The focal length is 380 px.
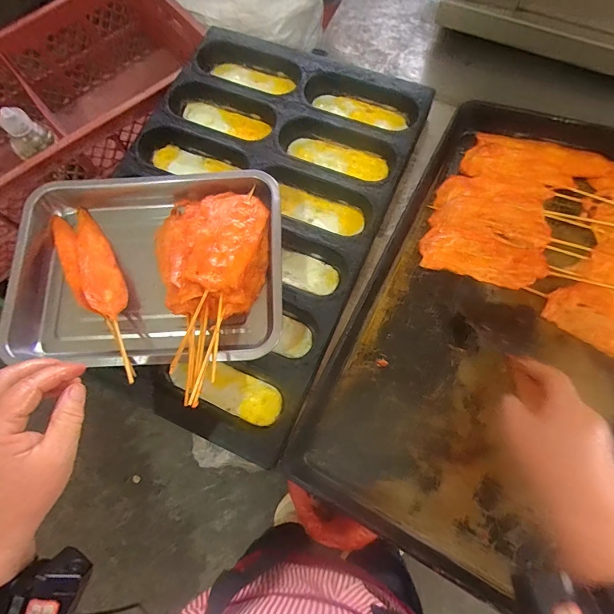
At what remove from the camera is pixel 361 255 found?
51.4cm

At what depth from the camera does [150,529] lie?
3.721 feet

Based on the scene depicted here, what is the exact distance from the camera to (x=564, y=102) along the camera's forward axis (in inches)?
31.24

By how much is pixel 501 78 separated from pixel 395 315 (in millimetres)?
612

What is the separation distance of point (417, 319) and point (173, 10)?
32.01 inches

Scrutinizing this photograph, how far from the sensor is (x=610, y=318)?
0.469 metres

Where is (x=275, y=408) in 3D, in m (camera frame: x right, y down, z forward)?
(-0.040, 0.131, 0.489)

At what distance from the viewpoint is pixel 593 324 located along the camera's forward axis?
47.3 centimetres

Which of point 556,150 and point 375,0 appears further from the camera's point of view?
point 375,0

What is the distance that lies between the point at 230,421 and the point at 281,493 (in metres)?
0.796

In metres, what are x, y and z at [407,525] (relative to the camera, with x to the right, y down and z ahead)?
(0.114, 0.249, 0.432)

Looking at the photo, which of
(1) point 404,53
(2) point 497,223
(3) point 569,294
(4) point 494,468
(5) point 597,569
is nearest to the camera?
(5) point 597,569

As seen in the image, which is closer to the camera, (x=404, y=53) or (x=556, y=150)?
(x=556, y=150)

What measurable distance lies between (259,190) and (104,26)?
70.2 cm

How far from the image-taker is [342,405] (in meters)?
0.497

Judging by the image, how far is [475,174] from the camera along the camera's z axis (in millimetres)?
577

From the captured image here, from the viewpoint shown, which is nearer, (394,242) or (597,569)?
(597,569)

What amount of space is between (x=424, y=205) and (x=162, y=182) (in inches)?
15.18

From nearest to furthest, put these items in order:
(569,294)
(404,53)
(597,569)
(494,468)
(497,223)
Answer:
(597,569) → (494,468) → (569,294) → (497,223) → (404,53)

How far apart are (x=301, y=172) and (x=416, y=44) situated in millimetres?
415

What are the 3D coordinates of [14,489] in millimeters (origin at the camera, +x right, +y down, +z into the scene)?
(-200, 125, 259)

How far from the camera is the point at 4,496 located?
0.257 meters

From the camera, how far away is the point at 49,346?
510mm
